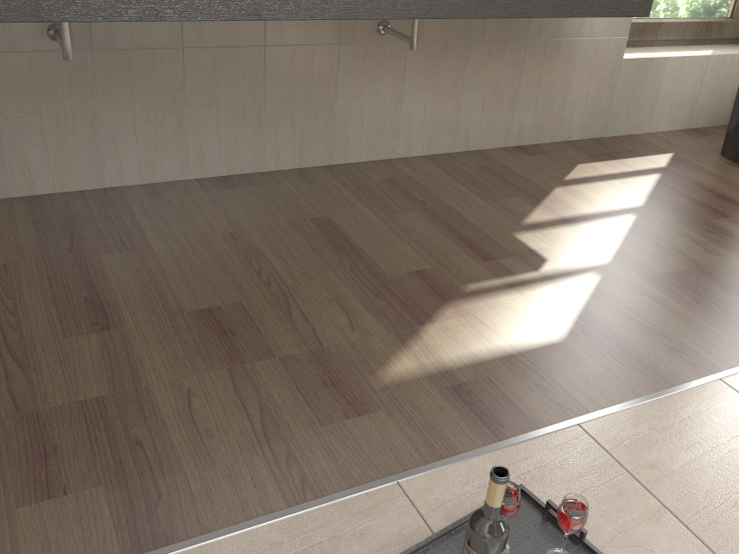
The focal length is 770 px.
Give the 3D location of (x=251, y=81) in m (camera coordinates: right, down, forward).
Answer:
(-0.44, -0.73, 2.86)

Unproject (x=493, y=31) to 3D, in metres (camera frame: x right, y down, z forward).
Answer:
(0.53, -1.05, 3.24)

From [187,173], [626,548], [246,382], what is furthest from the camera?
[187,173]

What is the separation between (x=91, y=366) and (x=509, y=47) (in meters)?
2.27

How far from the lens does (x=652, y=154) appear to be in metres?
3.67

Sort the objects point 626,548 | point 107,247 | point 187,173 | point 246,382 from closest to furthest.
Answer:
point 626,548 → point 246,382 → point 107,247 → point 187,173

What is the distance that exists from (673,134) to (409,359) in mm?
2645

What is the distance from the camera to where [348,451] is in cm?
171

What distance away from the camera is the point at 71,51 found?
230 centimetres

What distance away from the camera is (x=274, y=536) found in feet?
4.89

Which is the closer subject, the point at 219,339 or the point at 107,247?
the point at 219,339

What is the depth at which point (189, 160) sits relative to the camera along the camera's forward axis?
9.54ft

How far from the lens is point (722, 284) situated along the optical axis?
254cm

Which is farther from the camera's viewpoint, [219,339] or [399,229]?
[399,229]

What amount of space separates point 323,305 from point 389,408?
481 mm

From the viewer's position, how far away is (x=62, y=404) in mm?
1773

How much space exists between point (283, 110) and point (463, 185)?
781 mm

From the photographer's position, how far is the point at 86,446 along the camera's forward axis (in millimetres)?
1662

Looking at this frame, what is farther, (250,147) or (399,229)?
(250,147)

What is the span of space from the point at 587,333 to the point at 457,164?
1317 mm

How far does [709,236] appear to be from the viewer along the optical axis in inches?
113

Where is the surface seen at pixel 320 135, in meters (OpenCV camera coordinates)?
(-0.20, -0.57, 3.11)

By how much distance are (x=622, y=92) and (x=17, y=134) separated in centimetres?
273
